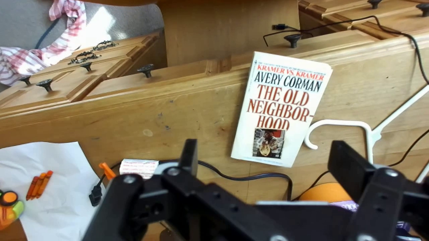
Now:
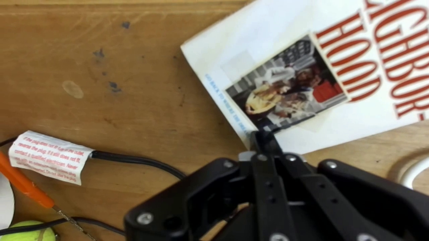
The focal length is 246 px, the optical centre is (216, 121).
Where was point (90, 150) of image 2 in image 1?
[157, 161]
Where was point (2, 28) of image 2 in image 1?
[116, 113]
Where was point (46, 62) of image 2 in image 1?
[135, 123]
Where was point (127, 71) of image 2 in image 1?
[173, 119]
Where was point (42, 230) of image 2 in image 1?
hidden
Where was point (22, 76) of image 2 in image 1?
[123, 131]
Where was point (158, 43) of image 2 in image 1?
[185, 105]
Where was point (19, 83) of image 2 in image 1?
[121, 135]
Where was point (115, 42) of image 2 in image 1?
[167, 108]
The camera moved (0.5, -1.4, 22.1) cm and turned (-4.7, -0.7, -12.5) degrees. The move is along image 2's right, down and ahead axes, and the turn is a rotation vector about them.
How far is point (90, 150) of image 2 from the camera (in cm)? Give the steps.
Match in image 1: (157, 161)
Lens distortion: small
Without the rotation = (157, 161) rotated by (4.7, 0.7, 12.5) degrees = (156, 127)
Shift in x = 156 - 90 = 66 px
Pixels from centre = 156 - 216 = -60 px
Depth = (focal length * move right - pixels from centre * move ahead) / shift = (246 * 0.5 - (-60) * 22.1) / 66 = (123 - (-1326)) / 66 = 1449 / 66 = 22.0 cm
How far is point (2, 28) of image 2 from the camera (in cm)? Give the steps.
Match in image 1: (116, 113)
Lens distortion: small
Without the rotation = (116, 113) rotated by (4.7, 0.7, 12.5) degrees = (125, 72)
Shift in x = 125 - 2 = 123 px
Pixels from centre = 125 - 216 = -91 px
Depth = (focal length * move right - pixels from centre * move ahead) / shift = (246 * 0.5 - (-91) * 22.1) / 123 = (123 - (-2011.1)) / 123 = 2134.1 / 123 = 17.4 cm
